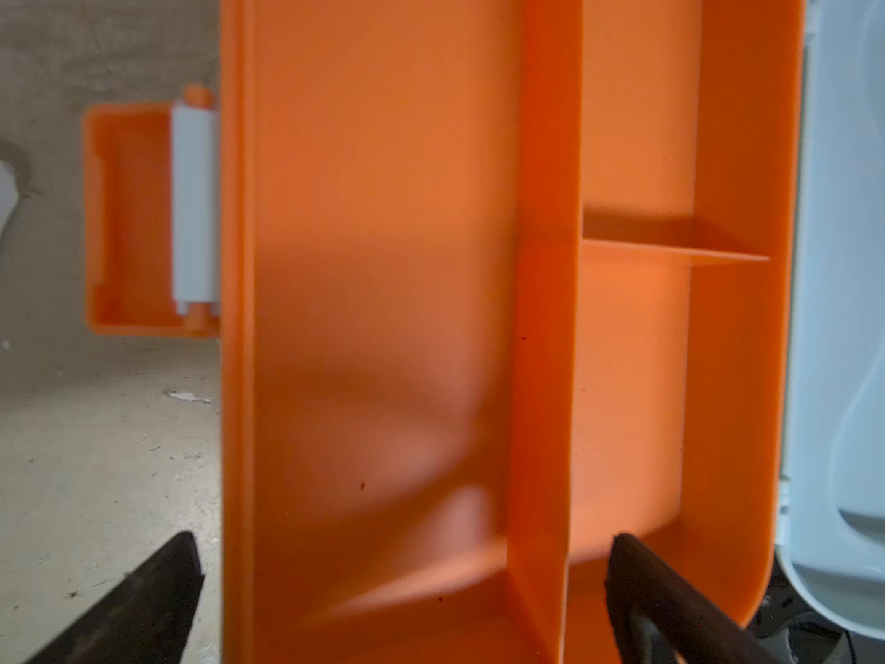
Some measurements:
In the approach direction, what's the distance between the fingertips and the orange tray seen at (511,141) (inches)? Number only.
2.0

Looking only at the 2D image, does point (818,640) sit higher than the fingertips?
no

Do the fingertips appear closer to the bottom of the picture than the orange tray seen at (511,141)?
yes

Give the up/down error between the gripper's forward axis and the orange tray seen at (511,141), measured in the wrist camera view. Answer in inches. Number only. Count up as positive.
3.1

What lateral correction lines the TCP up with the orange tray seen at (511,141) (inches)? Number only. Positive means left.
-1.1

